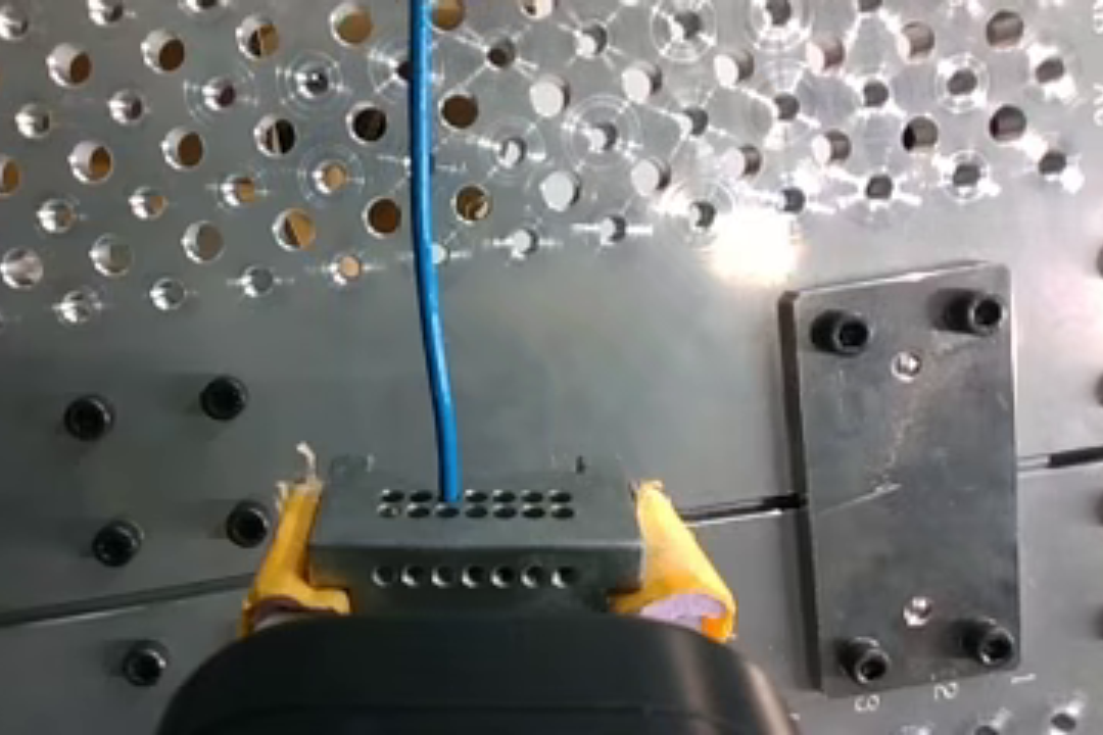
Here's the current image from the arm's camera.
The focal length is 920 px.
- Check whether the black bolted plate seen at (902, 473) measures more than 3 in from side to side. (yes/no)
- no
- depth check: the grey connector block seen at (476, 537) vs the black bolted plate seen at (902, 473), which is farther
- The black bolted plate.
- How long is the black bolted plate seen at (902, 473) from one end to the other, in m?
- Roughly 0.101 m at its longest.
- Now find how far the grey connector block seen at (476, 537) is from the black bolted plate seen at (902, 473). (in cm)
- It comes to 14.7 cm.
